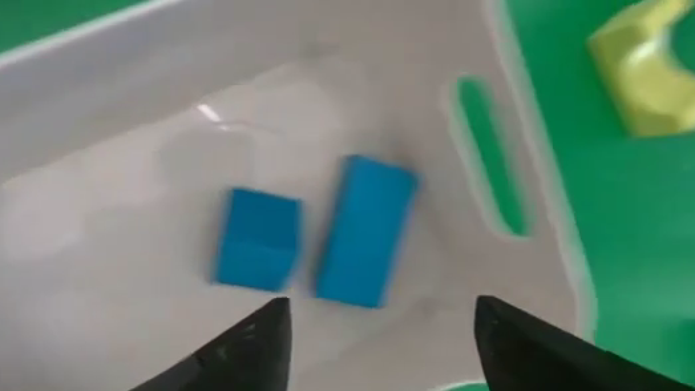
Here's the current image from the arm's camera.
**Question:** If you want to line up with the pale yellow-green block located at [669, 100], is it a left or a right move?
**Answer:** Right

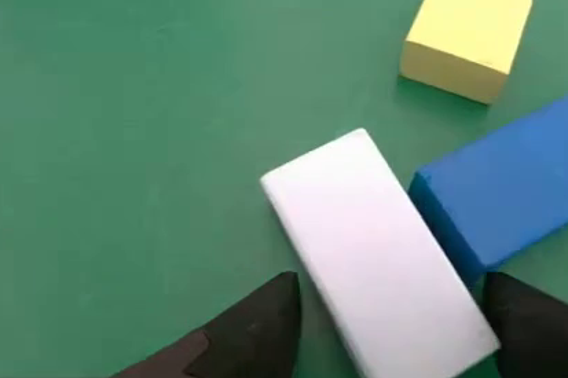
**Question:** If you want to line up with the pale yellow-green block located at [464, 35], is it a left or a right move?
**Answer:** Right

